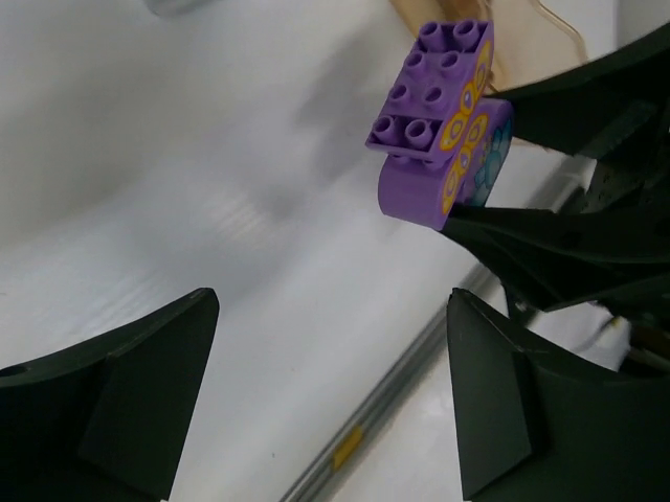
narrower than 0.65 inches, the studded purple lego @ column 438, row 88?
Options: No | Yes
No
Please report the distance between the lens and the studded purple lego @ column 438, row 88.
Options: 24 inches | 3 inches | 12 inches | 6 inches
6 inches
